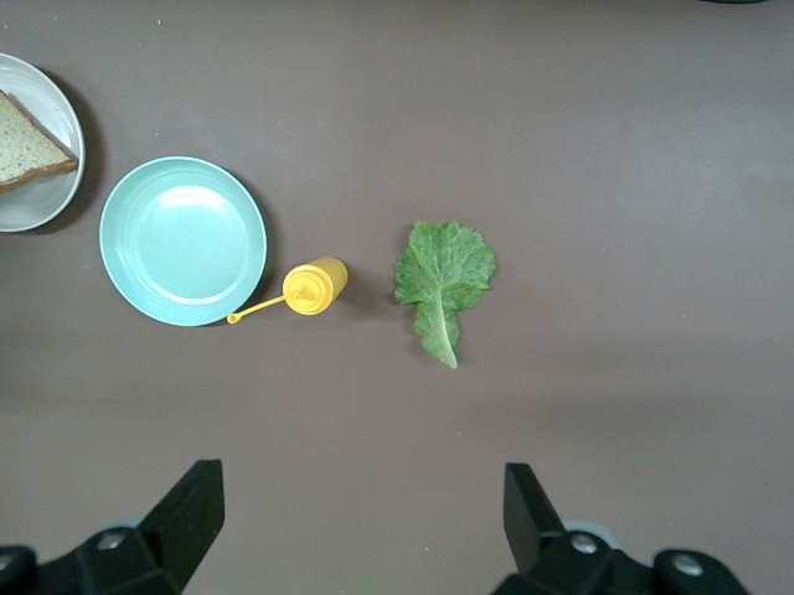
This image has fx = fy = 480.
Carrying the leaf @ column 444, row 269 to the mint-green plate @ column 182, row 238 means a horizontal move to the left in the frame.
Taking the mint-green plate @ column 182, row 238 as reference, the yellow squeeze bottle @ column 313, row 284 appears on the right side in the photo.
